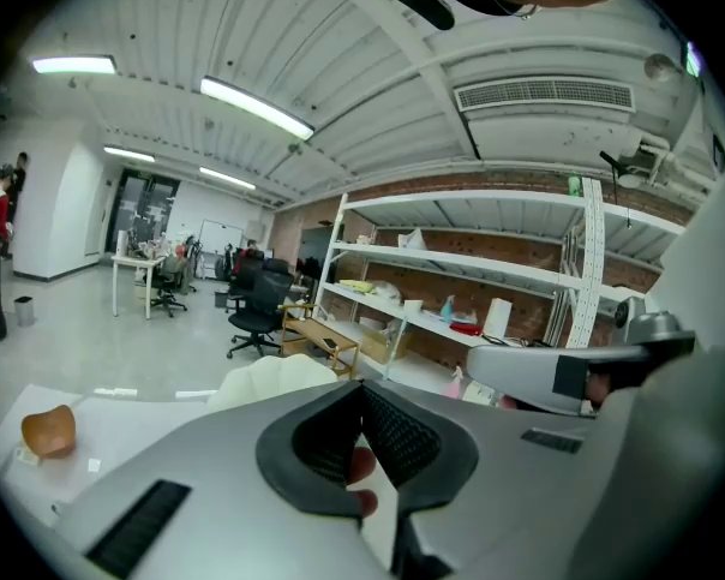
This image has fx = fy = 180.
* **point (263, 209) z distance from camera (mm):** 4849
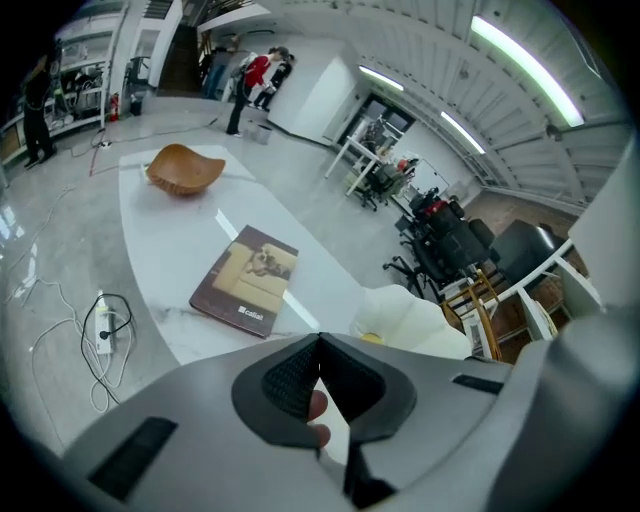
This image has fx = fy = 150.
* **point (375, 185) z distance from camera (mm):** 2323
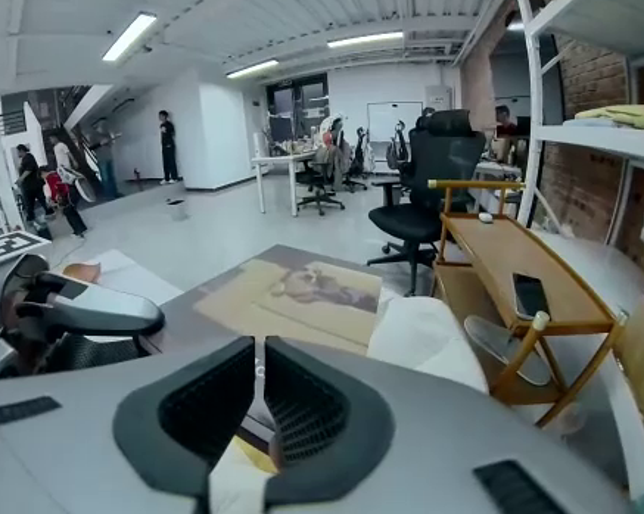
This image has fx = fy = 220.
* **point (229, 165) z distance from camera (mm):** 4483
